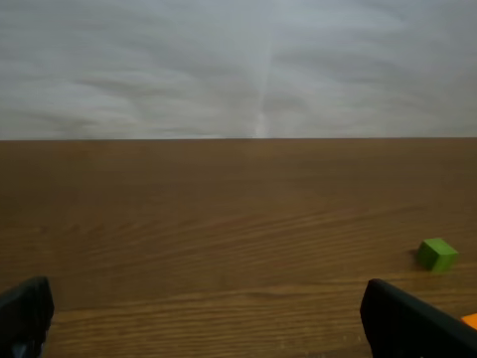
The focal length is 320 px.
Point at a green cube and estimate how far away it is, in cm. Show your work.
Location: (435, 253)
Edge pixels: (427, 268), (444, 242)
Apparent size = sqrt((444 - 427)^2 + (268 - 242)^2) = 31 px
Actual size: about 3.7 cm
Distance = focal length * actual size / apparent size = 320 * 3.7 / 31 = 38.2 cm
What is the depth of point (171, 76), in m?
0.599
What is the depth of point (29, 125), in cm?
59.6
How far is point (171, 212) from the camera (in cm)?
43.7
